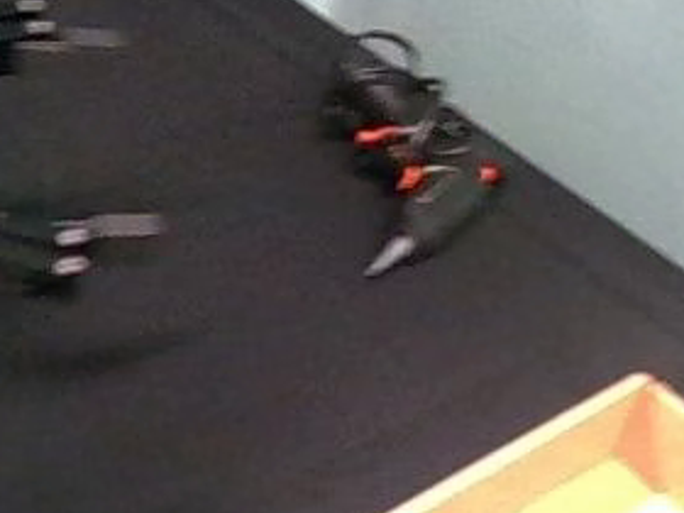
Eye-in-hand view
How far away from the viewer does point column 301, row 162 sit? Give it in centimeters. 51.4 cm
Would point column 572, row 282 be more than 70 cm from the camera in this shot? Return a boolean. False
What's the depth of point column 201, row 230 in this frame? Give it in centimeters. 45.4 cm
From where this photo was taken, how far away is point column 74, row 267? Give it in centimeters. 27.9 cm
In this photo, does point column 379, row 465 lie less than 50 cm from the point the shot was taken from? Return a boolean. True
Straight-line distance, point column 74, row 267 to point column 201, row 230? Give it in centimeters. 17.6 cm
